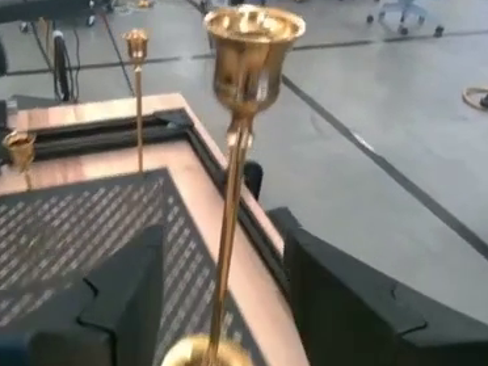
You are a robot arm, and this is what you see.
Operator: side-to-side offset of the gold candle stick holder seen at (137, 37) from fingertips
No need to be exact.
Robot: Left: 3 in
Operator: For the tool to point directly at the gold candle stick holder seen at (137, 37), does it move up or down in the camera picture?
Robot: Up
